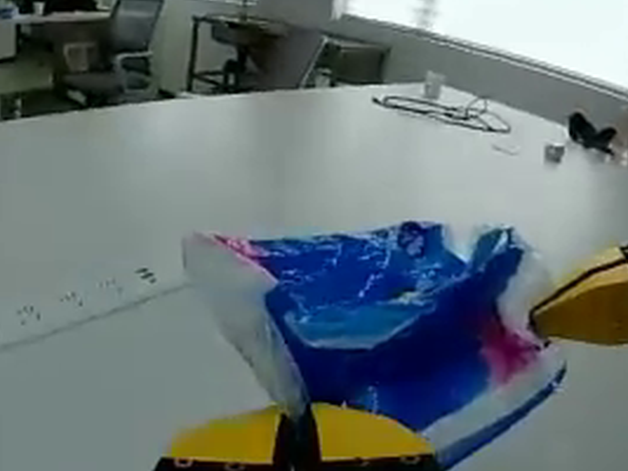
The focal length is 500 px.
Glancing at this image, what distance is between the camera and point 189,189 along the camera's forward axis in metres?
0.664

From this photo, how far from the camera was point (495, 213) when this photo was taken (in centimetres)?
76.0

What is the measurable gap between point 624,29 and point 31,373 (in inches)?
93.59

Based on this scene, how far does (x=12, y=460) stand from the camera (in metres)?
0.254

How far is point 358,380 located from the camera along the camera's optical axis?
14.1 cm

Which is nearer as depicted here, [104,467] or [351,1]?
[104,467]

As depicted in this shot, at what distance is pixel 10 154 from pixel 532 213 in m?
0.867

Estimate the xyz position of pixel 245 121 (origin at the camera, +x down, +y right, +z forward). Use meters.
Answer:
(-0.239, -0.143, 1.015)

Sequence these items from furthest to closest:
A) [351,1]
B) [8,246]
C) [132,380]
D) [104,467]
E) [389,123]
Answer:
[351,1], [389,123], [8,246], [132,380], [104,467]

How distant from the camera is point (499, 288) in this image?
0.190m

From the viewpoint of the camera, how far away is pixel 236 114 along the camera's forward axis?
41.23 inches

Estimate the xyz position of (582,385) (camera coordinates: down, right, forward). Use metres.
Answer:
(0.147, 0.255, 0.409)

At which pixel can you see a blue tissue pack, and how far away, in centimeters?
[379,316], 15.9 centimeters

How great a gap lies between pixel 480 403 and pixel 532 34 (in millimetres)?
2363

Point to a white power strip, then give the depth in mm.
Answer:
[27, 312], 381 mm

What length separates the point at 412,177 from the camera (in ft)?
2.799

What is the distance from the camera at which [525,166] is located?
104.8 centimetres

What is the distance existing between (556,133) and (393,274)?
1.565 metres

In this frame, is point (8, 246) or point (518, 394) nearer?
point (518, 394)
